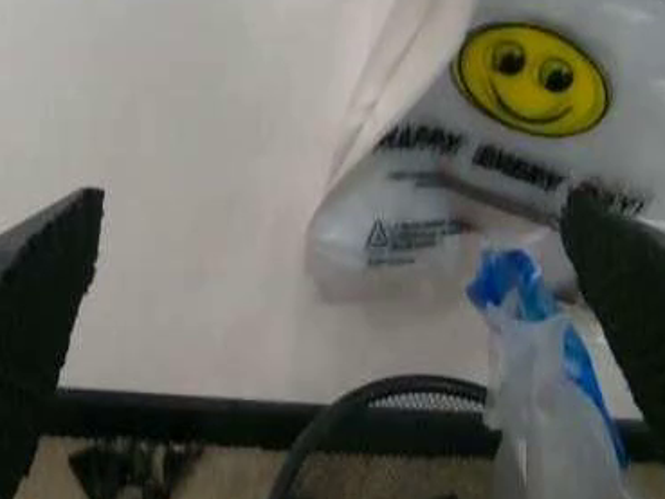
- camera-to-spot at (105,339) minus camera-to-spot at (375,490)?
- Roughly -9.3 centimetres.
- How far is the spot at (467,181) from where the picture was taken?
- Roughly 49.8 centimetres.
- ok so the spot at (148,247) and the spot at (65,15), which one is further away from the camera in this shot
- The spot at (148,247).
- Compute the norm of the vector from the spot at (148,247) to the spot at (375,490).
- Roughly 31.1 centimetres.
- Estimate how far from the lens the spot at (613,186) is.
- Roughly 47.8 centimetres.
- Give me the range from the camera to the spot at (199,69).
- Roughly 43.9 centimetres.
